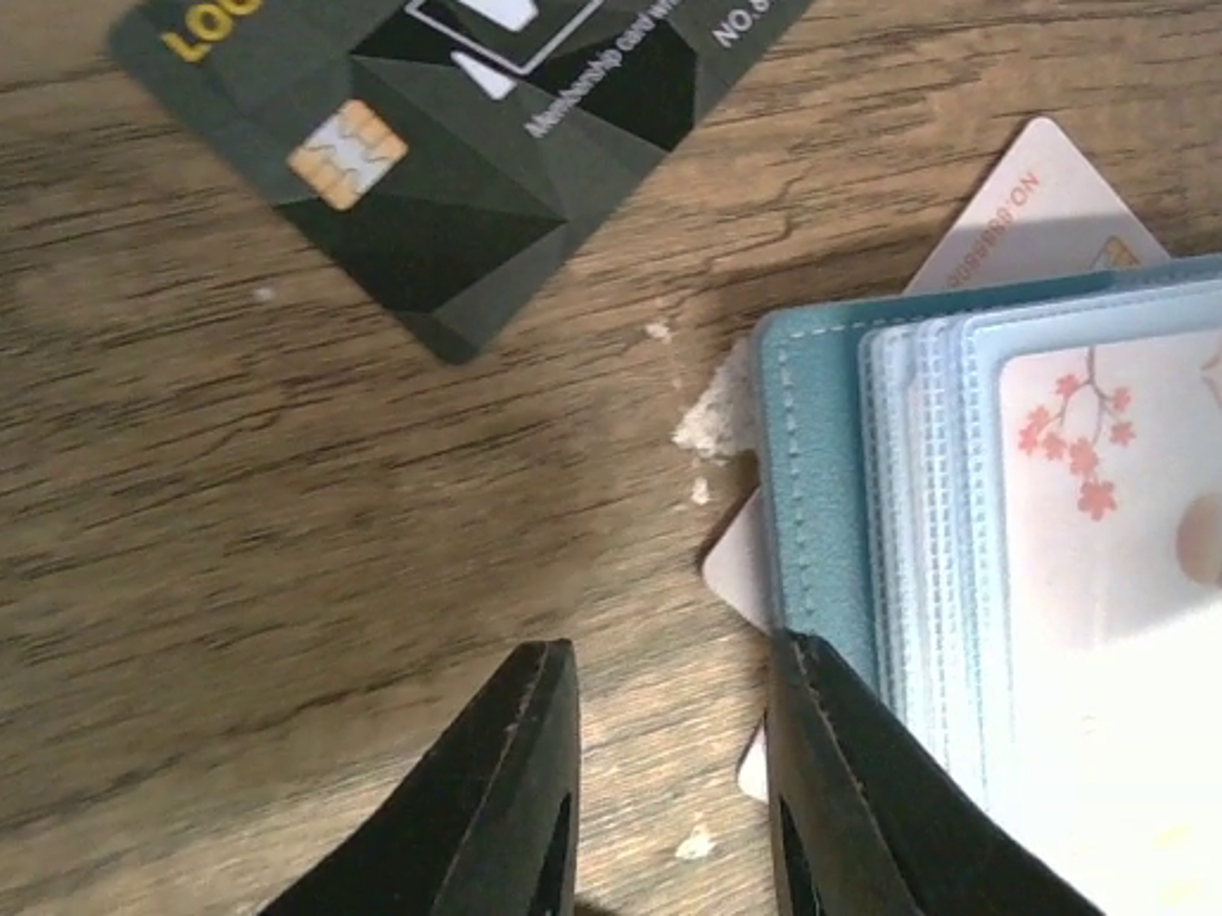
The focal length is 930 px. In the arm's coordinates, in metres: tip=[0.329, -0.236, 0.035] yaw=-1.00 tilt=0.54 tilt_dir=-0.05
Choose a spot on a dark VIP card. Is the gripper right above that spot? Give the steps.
Dark VIP card: at (456, 36)
Where the gripper would land: (607, 623)
Error right in the image ≈ -0.018 m
Error up in the image ≈ 0.073 m
Image right, in the arm's axes = (cos(yaw), sin(yaw)) = (cos(-1.00), sin(-1.00)) = (0.540, -0.841)
Image up, in the arm's axes = (-sin(yaw), cos(yaw)) = (0.841, 0.540)
Move = error right × image right + error up × image up = -0.018 × (0.540, -0.841) + 0.073 × (0.841, 0.540) = (0.052, 0.055) m
Goal = tip + move = (0.329, -0.236) + (0.052, 0.055) = (0.381, -0.181) m
Length of the move = √(0.052² + 0.055²) = 0.076 m
Lined up (within 0.02 m)? 0.076 ≥ 0.02, so no
